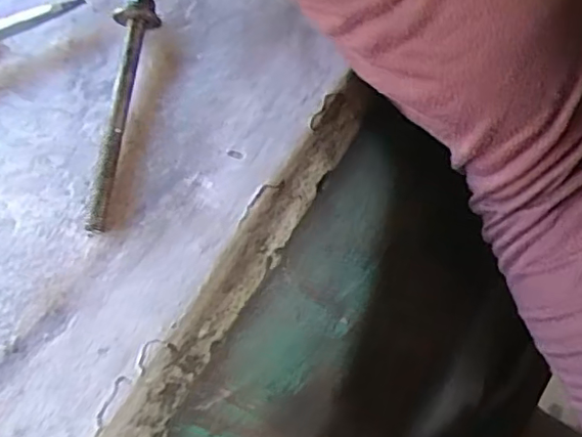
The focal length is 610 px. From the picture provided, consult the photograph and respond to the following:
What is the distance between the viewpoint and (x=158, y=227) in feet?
0.866

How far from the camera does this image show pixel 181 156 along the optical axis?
10.68 inches

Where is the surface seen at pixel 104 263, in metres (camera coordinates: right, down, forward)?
(-0.073, 0.019, 0.260)

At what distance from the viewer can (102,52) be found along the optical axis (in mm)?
292

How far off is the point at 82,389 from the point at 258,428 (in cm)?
8.6

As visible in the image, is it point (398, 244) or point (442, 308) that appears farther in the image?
point (442, 308)

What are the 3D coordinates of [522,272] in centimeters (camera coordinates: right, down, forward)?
(11.4, 2.6, 28.6)

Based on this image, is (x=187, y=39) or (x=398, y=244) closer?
(x=187, y=39)

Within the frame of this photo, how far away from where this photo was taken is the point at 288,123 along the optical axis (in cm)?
27.8

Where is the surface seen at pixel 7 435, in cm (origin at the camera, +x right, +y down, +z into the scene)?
(-10.2, 8.0, 23.9)

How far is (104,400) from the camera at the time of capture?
0.243m

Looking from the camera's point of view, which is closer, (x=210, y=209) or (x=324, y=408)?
(x=210, y=209)

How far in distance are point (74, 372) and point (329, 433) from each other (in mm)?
139

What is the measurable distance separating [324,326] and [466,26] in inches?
6.24

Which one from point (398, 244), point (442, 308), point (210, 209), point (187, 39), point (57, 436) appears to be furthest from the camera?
point (442, 308)

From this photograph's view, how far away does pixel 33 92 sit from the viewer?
28.5cm

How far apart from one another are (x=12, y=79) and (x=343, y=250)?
162 mm

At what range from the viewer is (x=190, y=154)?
0.890 ft

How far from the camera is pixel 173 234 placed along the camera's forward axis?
0.862 ft

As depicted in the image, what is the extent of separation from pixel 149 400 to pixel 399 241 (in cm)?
15.3

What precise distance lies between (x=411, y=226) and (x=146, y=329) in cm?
15.5

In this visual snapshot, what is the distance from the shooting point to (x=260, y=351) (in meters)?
0.284

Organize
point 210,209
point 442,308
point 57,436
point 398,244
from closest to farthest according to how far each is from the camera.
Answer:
1. point 57,436
2. point 210,209
3. point 398,244
4. point 442,308
